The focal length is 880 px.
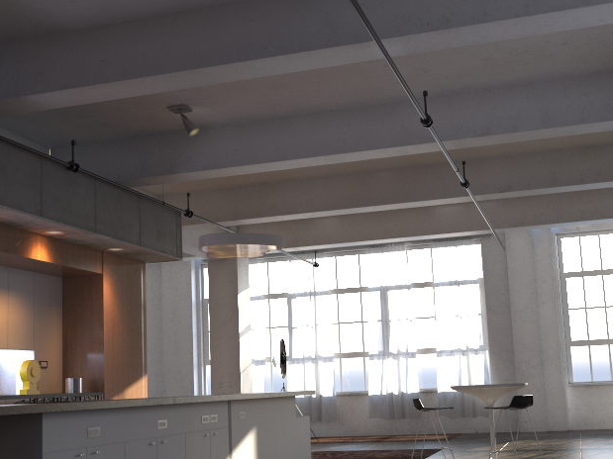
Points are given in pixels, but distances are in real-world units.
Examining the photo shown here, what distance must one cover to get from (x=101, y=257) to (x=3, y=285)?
1.31 metres

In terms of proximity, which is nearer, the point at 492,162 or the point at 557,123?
the point at 557,123

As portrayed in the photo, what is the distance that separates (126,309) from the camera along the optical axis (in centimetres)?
1084

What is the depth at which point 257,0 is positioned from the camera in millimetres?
6760

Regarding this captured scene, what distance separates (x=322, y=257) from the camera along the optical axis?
18.2 metres

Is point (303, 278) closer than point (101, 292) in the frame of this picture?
No

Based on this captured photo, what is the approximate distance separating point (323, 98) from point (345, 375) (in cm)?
970

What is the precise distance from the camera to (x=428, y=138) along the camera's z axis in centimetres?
921

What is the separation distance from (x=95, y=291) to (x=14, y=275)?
1.06m

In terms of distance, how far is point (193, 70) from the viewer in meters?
6.85

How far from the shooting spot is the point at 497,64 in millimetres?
8437

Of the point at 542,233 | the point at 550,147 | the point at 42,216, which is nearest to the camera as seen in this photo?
the point at 42,216

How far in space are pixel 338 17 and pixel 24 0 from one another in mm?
2367

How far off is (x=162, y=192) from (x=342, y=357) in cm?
643

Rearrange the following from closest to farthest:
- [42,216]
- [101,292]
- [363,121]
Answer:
[42,216], [363,121], [101,292]

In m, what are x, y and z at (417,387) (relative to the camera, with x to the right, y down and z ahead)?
(2.17, 3.10, 17.09)

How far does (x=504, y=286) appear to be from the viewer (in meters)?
17.1

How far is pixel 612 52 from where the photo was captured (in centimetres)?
826

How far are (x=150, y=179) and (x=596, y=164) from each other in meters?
5.74

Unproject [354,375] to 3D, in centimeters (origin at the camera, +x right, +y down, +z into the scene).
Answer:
(97, 298, 1777)

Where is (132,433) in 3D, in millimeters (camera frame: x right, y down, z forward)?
(-1288, 1513, 6434)

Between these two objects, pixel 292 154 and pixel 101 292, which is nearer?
pixel 292 154

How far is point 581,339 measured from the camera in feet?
55.0
